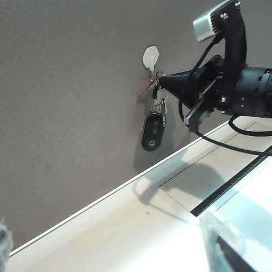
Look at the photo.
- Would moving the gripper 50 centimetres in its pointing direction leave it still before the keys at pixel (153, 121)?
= No.
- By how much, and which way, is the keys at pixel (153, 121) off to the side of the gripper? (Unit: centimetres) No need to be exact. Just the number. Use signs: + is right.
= 4
